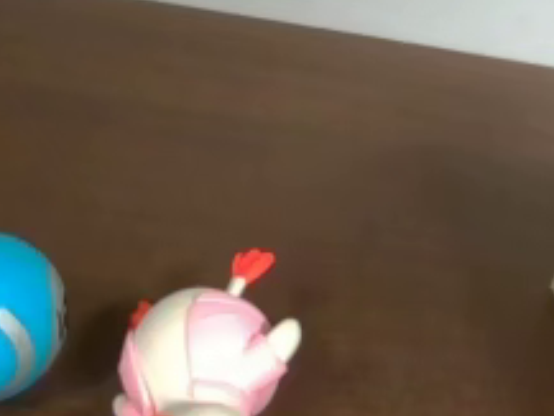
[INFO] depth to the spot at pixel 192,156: 0.45 meters
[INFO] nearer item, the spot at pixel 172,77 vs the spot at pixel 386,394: The spot at pixel 386,394
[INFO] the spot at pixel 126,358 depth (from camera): 0.29 meters
